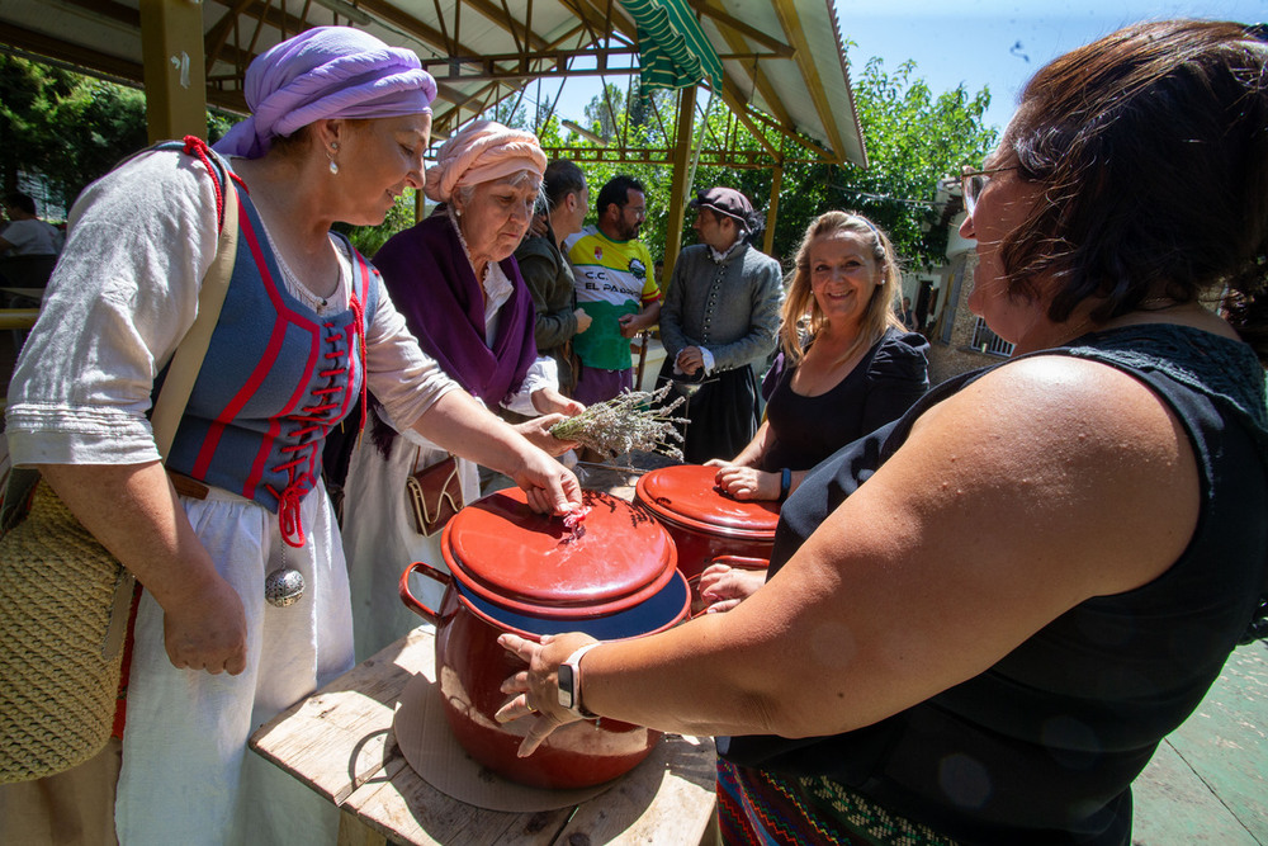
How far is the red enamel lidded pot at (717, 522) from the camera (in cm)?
162.2
